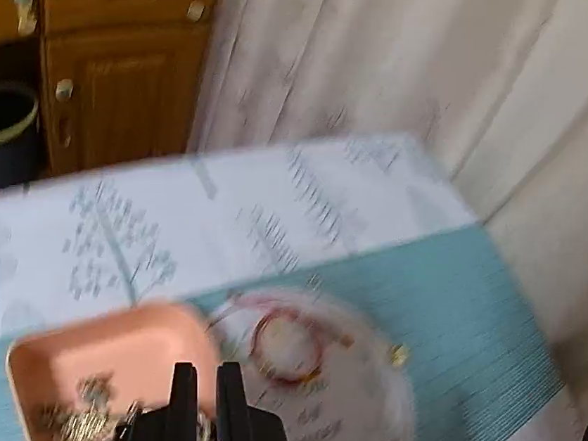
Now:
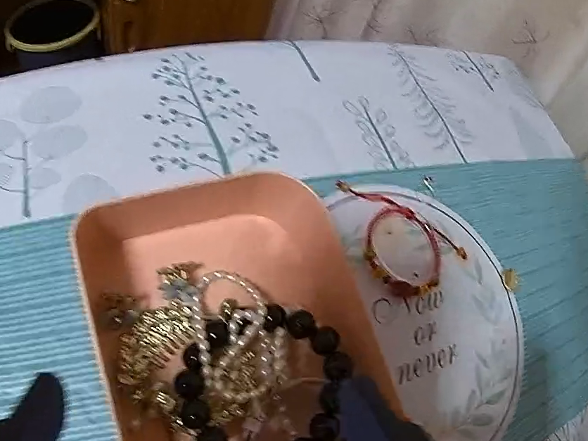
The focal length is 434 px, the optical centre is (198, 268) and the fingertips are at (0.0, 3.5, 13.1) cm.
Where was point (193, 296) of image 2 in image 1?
[107, 401]
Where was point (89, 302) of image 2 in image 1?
[23, 413]
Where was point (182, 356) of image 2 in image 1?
out of view
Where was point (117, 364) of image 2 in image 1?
out of view
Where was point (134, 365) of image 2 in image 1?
out of view
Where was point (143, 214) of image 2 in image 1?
[62, 339]
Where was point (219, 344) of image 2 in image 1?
[125, 440]
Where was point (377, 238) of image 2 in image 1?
[263, 339]
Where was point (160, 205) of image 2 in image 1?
[75, 332]
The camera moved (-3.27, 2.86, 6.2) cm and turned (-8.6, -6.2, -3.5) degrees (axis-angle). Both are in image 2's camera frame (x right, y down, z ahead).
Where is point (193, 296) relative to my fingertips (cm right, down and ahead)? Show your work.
Same point in image 1: (107, 401)
Lens distortion: too large to triangulate
Depth by eye ≈ 23.4 cm
Right of the camera = (x - centre x) · depth / focal length = (193 - 198) · 23.4 / 434 = -0.3 cm
Down from the camera = (y - centre y) · depth / focal length = (296 - 268) · 23.4 / 434 = 1.5 cm
Offset = (right, down, depth) - fingertips = (-0.3, 1.5, 23.4) - (0.0, 3.5, 13.1) = (-0.3, -2.0, 10.3) cm
Between the fingers? no
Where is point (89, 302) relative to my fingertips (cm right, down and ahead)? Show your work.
Same point in image 1: (23, 413)
Lens distortion: too large to triangulate
Depth by eye ≈ 18.9 cm
Right of the camera = (x - centre x) · depth / focal length = (89 - 198) · 18.9 / 434 = -4.7 cm
Down from the camera = (y - centre y) · depth / focal length = (302 - 268) · 18.9 / 434 = 1.5 cm
Offset = (right, down, depth) - fingertips = (-4.7, 1.5, 18.9) - (0.0, 3.5, 13.1) = (-4.7, -2.0, 5.8) cm
Between the fingers? no
